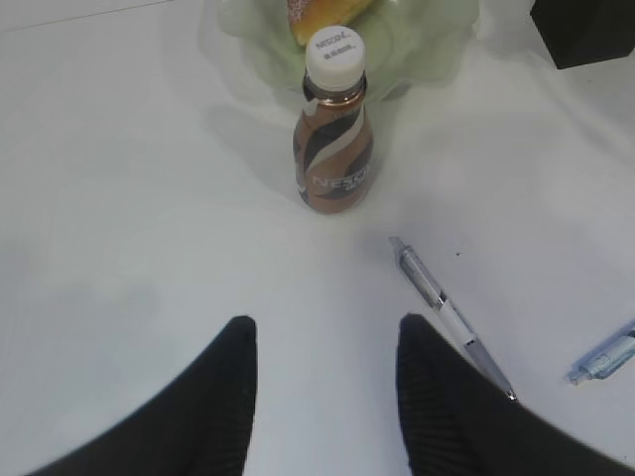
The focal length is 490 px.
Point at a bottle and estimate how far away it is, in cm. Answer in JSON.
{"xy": [333, 133], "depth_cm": 30.0}
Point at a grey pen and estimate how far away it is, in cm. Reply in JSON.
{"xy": [409, 262], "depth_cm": 37.5}
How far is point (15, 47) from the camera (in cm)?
46.9
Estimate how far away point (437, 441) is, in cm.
8.8
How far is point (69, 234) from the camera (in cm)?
39.6
